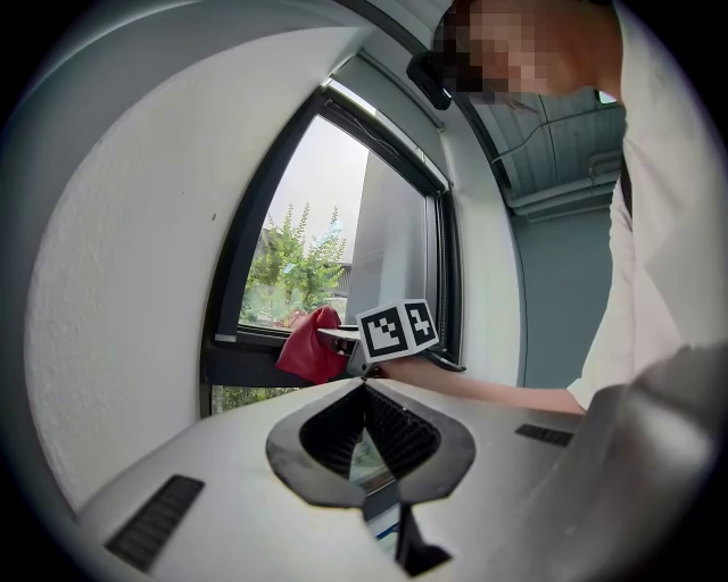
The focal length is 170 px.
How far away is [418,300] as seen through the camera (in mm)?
218

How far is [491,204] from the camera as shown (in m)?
0.587

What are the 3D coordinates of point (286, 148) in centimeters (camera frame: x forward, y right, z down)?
(29.1, -16.6, -31.8)

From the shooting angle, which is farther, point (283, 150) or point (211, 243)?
point (283, 150)

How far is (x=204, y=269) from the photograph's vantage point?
0.163 meters

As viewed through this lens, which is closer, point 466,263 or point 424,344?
point 424,344

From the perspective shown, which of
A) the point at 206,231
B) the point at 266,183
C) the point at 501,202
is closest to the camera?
the point at 206,231

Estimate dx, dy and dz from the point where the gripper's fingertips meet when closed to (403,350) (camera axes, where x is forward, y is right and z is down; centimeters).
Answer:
(7.4, 3.8, 1.1)

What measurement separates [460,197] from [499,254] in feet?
1.223

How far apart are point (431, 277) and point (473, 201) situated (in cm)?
42.4

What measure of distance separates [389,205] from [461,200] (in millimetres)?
368

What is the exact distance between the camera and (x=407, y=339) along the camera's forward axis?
183mm

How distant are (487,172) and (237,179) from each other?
975 mm

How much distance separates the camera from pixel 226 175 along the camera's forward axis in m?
0.168

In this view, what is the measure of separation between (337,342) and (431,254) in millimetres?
633

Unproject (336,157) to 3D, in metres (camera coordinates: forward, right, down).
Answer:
(0.497, -0.089, -0.469)

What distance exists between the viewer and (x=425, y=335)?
201mm

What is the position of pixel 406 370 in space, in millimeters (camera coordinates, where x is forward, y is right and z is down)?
(207, 58, 99)

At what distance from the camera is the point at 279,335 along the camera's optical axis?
0.973 feet

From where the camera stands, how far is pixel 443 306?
2.107 ft

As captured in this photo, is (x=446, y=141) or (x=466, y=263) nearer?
(x=466, y=263)

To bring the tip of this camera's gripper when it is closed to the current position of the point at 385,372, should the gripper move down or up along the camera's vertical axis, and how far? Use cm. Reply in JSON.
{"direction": "down", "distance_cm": 5.8}

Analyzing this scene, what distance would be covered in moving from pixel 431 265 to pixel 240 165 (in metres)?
0.716

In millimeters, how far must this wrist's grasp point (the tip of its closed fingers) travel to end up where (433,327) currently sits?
143

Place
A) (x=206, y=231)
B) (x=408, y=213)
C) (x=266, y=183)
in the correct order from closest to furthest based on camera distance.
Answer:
(x=206, y=231) < (x=266, y=183) < (x=408, y=213)

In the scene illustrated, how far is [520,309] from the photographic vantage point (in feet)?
1.533

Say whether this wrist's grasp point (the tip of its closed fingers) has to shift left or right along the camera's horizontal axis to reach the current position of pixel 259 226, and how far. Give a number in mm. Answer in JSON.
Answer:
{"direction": "left", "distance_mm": 185}
